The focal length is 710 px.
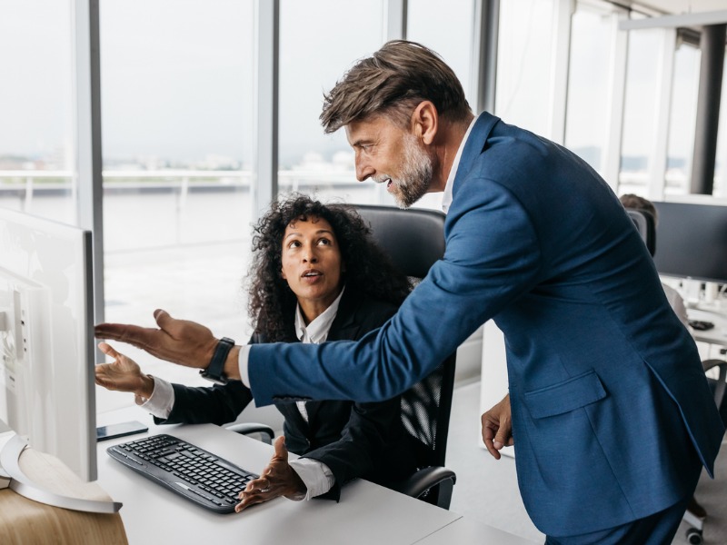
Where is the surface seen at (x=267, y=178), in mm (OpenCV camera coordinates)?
(-430, -422, 3166)

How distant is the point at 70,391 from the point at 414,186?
70cm

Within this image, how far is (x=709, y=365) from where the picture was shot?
106 inches

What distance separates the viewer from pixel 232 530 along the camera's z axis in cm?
127

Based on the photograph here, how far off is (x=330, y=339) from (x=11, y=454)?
80 cm

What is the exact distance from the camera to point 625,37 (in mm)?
6184

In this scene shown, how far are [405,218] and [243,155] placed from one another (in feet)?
5.19

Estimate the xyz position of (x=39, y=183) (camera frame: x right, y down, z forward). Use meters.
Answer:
(-1.46, -0.40, 3.19)

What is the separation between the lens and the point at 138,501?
1.37 m

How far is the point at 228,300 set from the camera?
493cm

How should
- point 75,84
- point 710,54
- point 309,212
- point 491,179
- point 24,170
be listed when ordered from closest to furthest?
point 491,179
point 309,212
point 75,84
point 24,170
point 710,54

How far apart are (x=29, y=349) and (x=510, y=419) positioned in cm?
101

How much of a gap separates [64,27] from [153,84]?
0.51 metres

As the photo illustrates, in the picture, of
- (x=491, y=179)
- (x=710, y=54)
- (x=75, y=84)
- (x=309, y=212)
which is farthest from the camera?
(x=710, y=54)

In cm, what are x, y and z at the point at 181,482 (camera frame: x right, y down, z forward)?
(-37, 42, 142)

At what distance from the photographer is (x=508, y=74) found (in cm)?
500

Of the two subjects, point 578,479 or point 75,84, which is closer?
point 578,479

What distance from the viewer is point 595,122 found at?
625cm

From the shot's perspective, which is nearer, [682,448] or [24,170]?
[682,448]

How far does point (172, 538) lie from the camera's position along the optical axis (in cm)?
124

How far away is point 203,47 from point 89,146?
3.05ft

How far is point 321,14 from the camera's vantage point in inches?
137

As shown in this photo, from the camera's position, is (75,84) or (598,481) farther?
(75,84)
